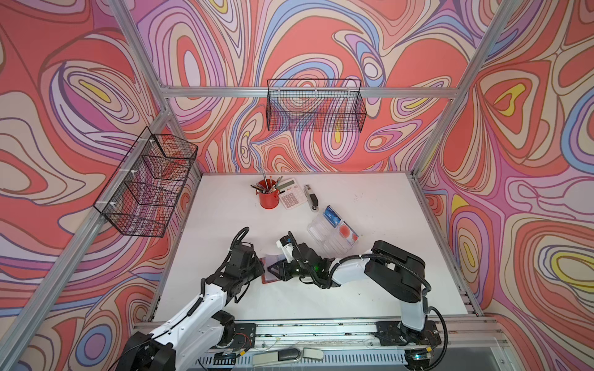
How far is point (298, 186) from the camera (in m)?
1.155
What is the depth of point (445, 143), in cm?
105.0
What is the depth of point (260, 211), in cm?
109.9
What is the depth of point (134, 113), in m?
0.790
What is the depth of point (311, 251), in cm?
69.8
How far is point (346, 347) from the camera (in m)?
0.729
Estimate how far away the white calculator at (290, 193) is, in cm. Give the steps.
Opposite edges: (283, 179), (297, 207)
Physical size ≈ 16.0 cm
Apparent size = √((297 − 283)² + (207 − 179)²) = 31 px
Focal length ≈ 230 px
Depth = focal length × physical size / apparent size = 230 × 16.0 / 31 = 118.7 cm
